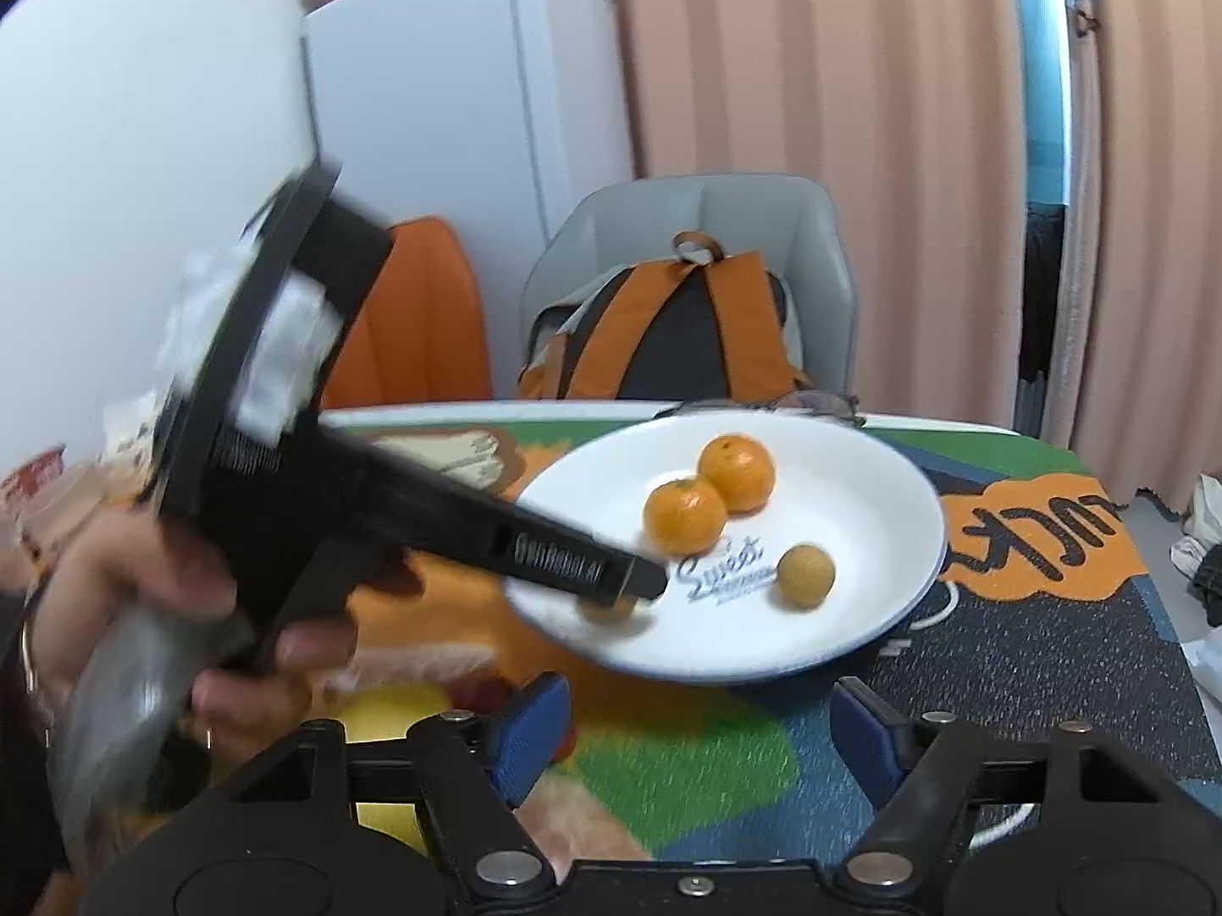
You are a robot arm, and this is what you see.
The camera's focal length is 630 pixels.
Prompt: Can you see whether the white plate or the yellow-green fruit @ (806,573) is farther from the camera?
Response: white plate

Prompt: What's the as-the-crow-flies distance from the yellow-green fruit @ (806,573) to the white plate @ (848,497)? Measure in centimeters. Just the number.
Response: 7

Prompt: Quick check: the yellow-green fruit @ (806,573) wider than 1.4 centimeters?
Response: yes

